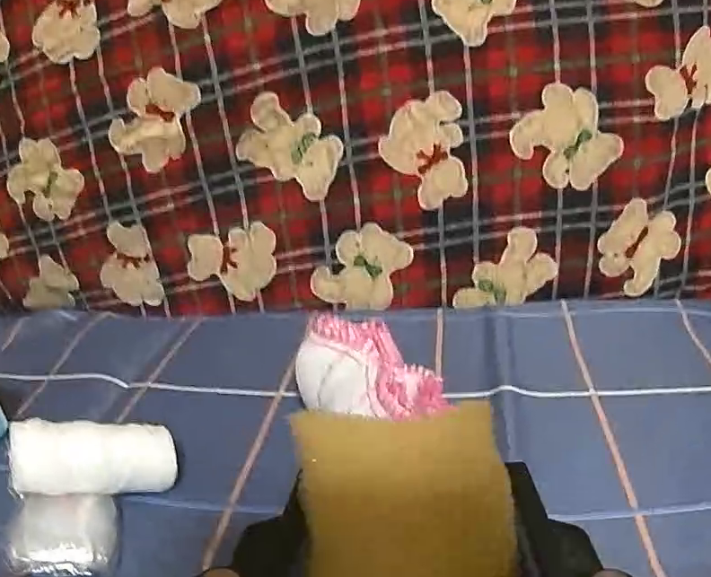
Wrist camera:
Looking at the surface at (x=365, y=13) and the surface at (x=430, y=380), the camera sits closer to the surface at (x=430, y=380).
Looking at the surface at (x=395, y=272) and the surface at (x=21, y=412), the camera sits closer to the surface at (x=21, y=412).
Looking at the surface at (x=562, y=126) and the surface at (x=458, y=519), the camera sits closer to the surface at (x=458, y=519).
